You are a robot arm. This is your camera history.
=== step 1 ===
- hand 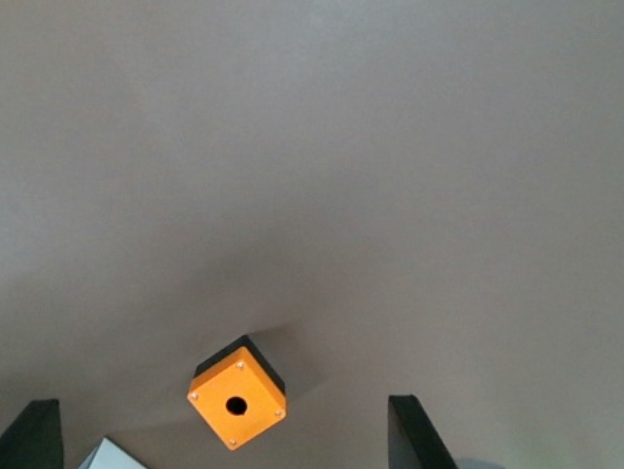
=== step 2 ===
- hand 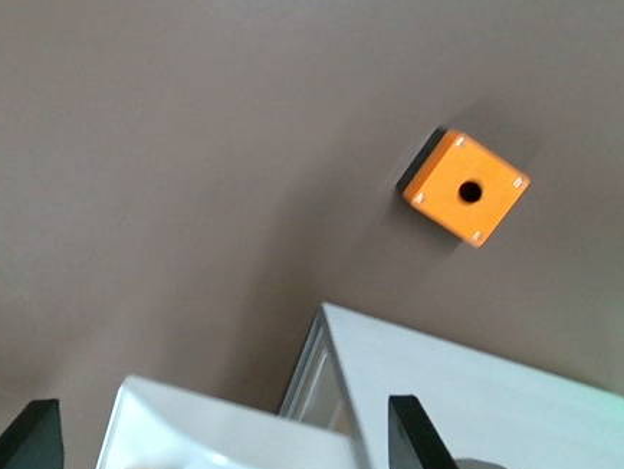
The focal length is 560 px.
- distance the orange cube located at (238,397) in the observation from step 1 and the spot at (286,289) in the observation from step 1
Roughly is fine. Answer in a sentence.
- It's about 12 centimetres.
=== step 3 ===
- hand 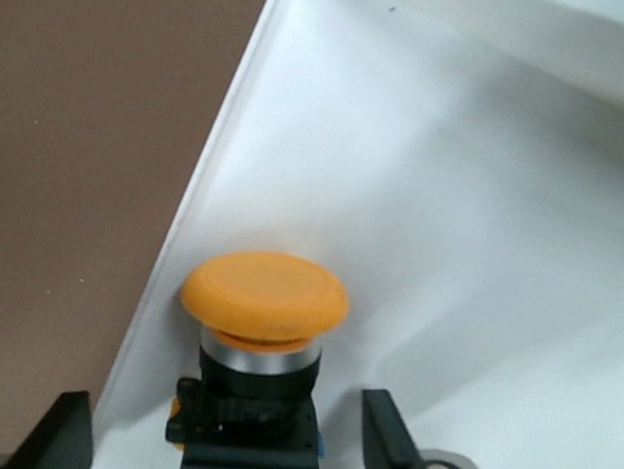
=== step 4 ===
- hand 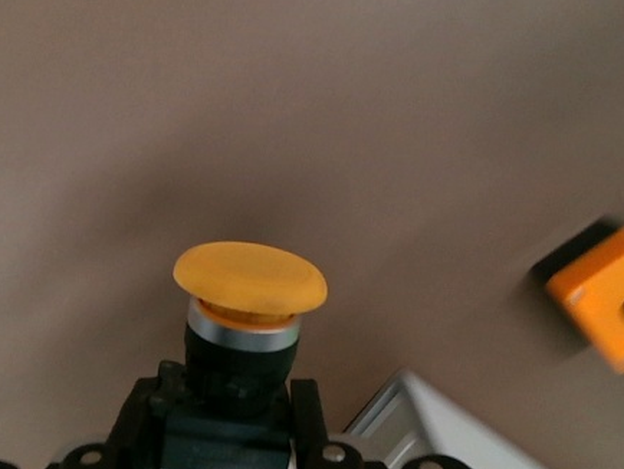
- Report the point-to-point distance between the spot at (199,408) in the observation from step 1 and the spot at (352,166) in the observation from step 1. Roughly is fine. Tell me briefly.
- About 29 centimetres apart.
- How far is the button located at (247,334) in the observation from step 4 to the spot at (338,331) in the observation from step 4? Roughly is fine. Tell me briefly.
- Approximately 37 centimetres.
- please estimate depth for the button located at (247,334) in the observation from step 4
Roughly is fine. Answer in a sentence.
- That's 13 centimetres.
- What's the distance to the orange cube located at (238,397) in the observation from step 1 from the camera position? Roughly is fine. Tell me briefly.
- 58 centimetres or so.
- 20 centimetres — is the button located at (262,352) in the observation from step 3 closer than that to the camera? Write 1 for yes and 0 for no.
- 1
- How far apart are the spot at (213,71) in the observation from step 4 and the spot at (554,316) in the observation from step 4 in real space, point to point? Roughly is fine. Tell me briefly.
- roughly 35 centimetres
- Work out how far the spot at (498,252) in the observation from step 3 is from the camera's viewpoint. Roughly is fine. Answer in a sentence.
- The depth is 15 centimetres.
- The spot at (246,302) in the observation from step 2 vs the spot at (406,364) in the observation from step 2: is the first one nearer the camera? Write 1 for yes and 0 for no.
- 0
